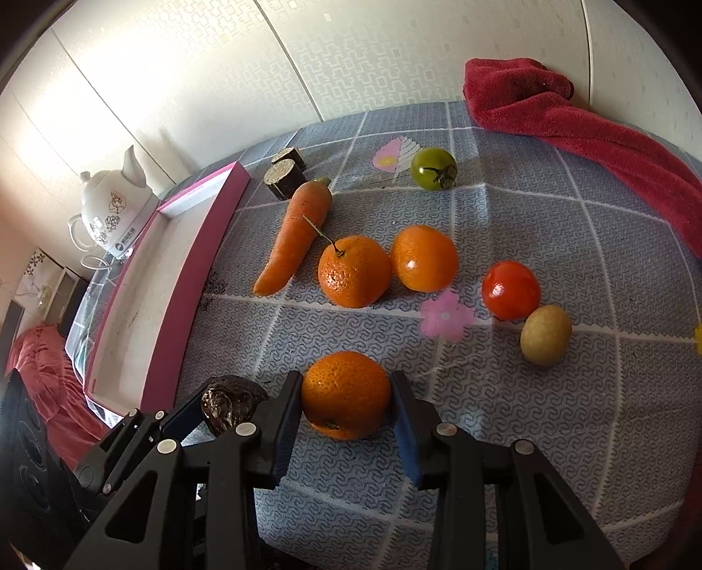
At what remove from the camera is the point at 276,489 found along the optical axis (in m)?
0.118

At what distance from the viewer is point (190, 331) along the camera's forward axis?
0.663 feet

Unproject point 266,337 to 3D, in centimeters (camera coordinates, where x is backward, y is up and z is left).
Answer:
(-16.8, -2.0, 5.1)

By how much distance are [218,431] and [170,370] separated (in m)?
0.088

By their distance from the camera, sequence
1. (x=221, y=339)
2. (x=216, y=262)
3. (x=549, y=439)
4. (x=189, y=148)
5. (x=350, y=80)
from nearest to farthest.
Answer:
(x=549, y=439) < (x=221, y=339) < (x=216, y=262) < (x=350, y=80) < (x=189, y=148)

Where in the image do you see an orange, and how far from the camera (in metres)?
[346,395], 0.098 metres

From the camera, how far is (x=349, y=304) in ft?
0.467

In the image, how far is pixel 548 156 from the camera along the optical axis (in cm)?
15.6

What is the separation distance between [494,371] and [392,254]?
0.077 m

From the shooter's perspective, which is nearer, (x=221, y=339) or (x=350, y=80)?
(x=221, y=339)

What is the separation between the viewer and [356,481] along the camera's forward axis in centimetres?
10.9

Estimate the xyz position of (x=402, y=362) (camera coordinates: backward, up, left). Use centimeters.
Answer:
(-13.0, -2.8, -2.8)

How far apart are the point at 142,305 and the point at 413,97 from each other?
42.8 cm

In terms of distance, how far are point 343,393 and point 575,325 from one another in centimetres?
12.2

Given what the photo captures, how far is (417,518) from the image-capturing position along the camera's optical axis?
90 millimetres

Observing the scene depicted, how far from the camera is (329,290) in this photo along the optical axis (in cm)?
14.1

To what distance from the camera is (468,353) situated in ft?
0.392

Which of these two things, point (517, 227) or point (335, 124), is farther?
point (335, 124)
